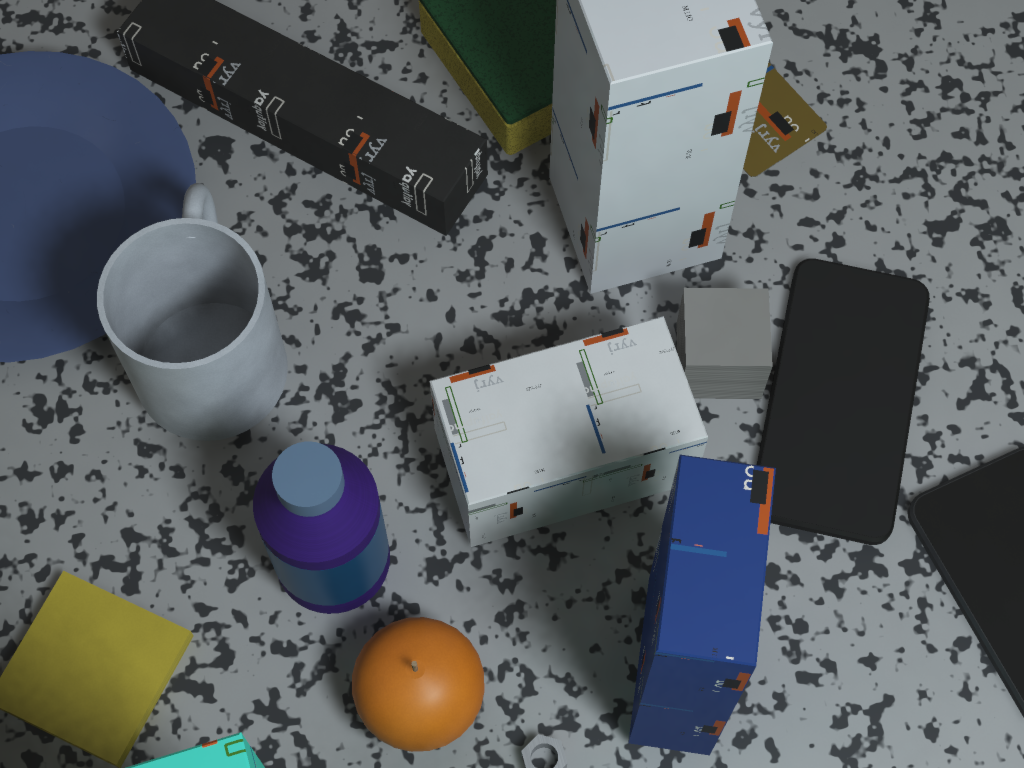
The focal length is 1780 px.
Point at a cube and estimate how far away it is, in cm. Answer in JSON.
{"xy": [725, 342], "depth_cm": 87.5}
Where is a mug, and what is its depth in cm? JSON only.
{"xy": [193, 316], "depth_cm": 92.2}
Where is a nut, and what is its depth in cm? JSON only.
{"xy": [544, 743], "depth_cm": 83.0}
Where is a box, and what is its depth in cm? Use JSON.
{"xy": [703, 604], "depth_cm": 68.7}
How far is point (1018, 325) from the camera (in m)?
0.925
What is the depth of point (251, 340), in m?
0.830
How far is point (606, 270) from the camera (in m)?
0.911
